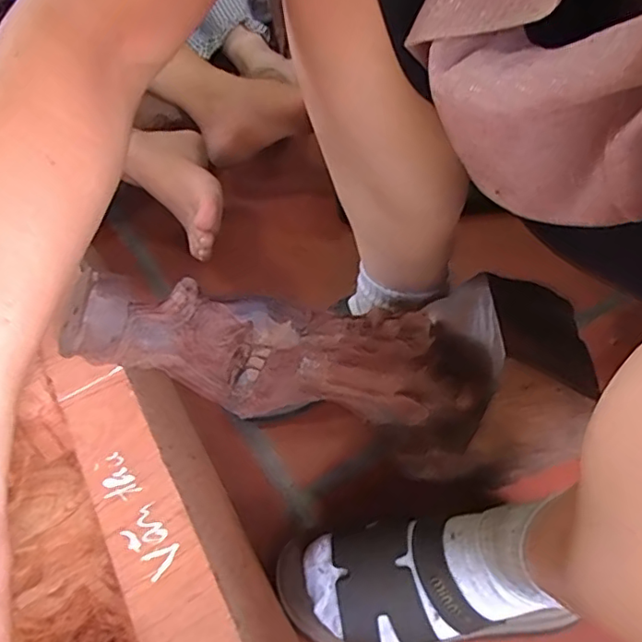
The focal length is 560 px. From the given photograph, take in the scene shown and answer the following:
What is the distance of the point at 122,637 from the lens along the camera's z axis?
0.932ft

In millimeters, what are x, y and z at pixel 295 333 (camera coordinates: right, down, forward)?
(-14, 7, 320)

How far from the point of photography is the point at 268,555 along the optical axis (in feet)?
1.533

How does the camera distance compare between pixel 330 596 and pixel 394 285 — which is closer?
pixel 330 596

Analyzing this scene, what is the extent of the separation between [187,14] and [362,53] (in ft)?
0.264

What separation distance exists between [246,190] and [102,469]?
52.3cm

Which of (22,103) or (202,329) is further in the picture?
(202,329)

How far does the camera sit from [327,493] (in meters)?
0.498

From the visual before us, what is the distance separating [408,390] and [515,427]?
0.257 feet

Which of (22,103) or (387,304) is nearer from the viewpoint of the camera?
(22,103)

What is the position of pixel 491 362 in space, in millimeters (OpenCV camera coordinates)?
(116, 29, 382)

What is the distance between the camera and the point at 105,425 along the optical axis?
0.972 ft

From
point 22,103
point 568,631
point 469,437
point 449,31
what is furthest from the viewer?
point 568,631

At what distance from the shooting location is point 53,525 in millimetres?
320

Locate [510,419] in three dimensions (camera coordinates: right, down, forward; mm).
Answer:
(129, 67, 382)

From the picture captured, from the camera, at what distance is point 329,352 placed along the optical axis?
350mm

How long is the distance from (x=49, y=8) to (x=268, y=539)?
0.403 m

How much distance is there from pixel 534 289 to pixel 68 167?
324 millimetres

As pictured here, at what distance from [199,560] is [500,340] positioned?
23.9 cm

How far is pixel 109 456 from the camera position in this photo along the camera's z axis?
0.285 m

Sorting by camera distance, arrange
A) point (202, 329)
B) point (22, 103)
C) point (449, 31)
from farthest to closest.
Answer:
point (202, 329) > point (22, 103) > point (449, 31)

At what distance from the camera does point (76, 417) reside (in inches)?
11.90

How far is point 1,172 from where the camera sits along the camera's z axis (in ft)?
0.768
